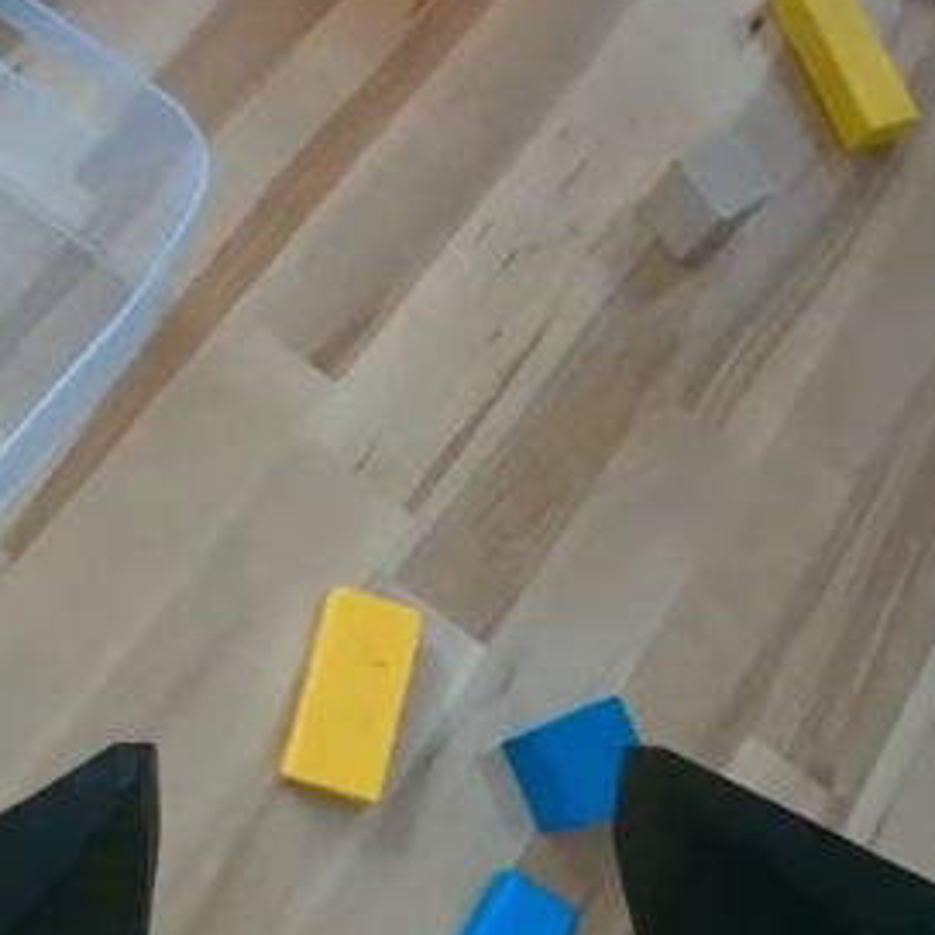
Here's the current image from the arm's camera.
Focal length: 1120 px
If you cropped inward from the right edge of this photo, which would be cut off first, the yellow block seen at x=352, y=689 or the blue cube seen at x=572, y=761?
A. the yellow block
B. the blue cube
B. the blue cube
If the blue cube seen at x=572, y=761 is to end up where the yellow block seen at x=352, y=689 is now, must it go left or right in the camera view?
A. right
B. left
B. left
